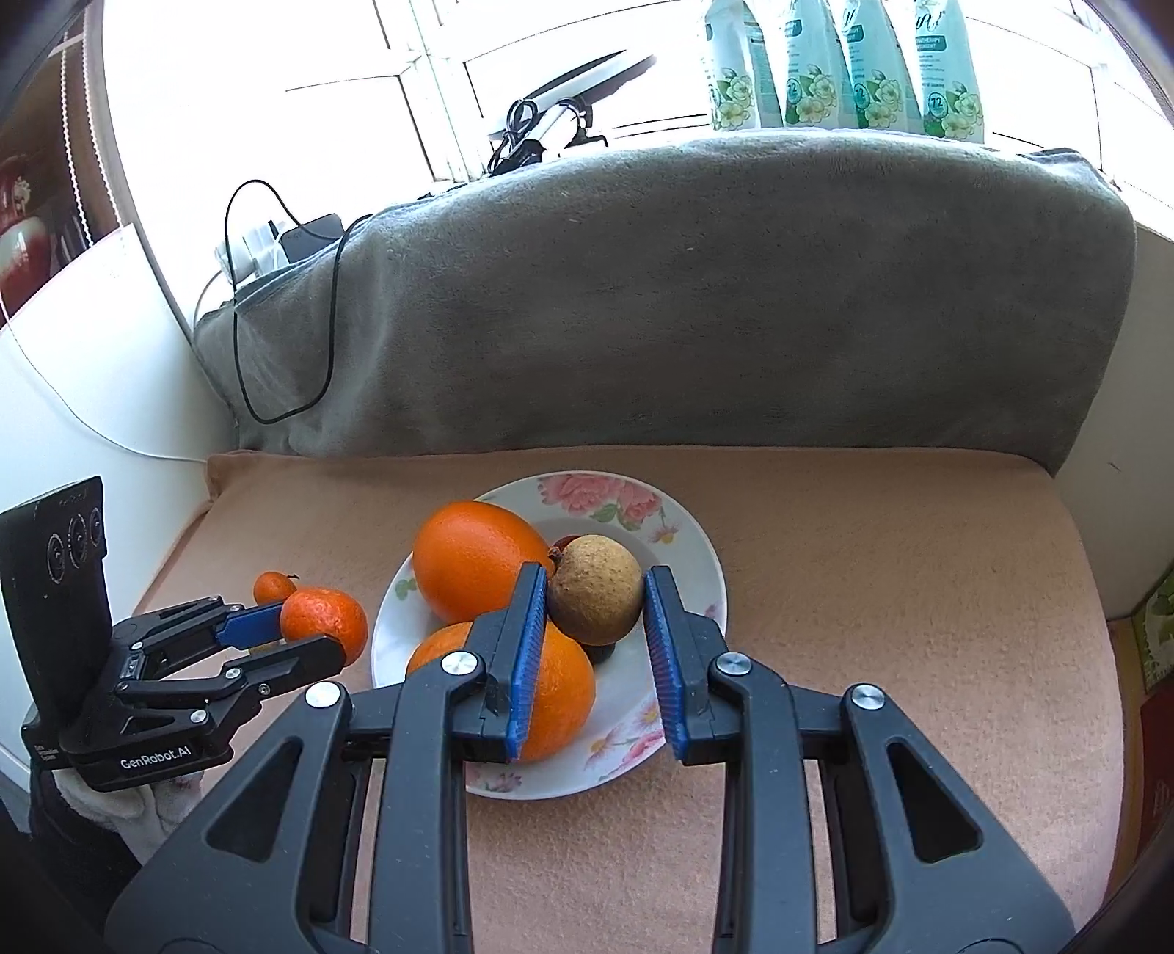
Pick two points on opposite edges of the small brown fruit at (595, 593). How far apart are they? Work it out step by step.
True size ≈ 2.8 cm
Endpoints: (579, 641), (614, 541)
Apparent size = sqrt((614 - 579)^2 + (641 - 541)^2) = 106 px
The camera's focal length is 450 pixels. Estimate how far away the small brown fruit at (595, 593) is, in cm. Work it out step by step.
Depth = focal length * true size / apparent size = 450 * 2.8 / 106 = 11.9 cm
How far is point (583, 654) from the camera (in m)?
0.162
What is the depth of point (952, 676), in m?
0.136
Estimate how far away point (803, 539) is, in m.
0.215
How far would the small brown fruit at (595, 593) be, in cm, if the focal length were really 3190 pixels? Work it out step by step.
Depth = focal length * true size / apparent size = 3190 * 2.8 / 106 = 84.3 cm
